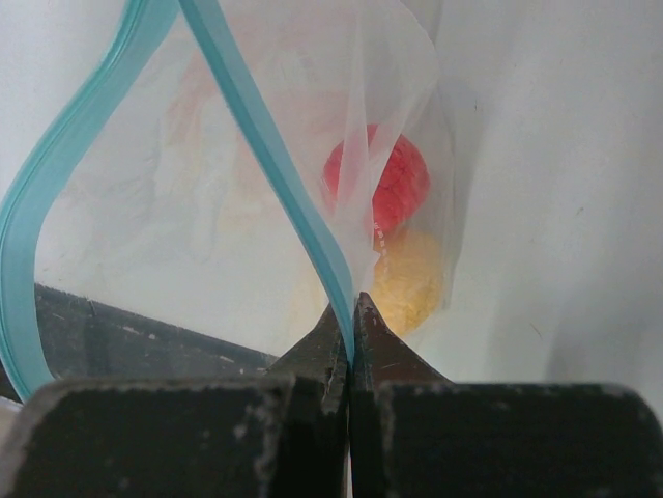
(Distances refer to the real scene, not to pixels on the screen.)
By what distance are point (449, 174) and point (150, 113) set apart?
266 millimetres

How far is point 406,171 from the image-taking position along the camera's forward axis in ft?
1.05

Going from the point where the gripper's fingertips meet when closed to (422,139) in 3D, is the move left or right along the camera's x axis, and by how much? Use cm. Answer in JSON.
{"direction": "right", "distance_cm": 6.2}

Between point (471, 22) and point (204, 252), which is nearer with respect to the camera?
point (471, 22)

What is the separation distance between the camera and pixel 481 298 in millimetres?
336

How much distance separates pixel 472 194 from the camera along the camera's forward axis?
1.078 ft

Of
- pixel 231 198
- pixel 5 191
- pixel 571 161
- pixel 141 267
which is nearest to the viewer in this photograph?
pixel 571 161

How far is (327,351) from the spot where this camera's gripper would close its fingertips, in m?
0.06

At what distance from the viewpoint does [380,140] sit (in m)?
0.33

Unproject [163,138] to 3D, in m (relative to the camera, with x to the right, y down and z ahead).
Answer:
(-0.148, -0.098, 0.401)

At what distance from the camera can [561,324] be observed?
320mm

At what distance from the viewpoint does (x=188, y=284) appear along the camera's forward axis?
0.41 m

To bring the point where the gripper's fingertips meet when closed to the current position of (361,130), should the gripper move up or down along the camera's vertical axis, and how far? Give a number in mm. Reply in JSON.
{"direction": "up", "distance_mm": 105}

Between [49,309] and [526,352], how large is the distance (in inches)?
17.90

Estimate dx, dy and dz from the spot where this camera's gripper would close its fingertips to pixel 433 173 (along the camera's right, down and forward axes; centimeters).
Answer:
(7.1, -7.5, 18.6)

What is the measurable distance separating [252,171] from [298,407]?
0.36 meters

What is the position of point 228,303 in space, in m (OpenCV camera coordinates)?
(-0.091, 0.049, 0.403)

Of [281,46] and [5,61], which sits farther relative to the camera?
[5,61]

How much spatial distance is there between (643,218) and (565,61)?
0.398ft

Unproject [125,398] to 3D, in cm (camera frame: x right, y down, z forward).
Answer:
(-1.6, 1.1, 3.5)

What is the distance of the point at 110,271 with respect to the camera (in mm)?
436

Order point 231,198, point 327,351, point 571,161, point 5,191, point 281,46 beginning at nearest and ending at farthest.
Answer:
point 327,351
point 571,161
point 281,46
point 231,198
point 5,191

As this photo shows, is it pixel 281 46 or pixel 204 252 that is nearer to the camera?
pixel 281 46

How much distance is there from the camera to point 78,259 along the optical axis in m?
0.45

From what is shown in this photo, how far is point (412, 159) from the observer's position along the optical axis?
1.068 ft

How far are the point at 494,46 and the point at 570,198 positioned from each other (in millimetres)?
121

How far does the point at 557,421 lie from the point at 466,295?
32.0cm
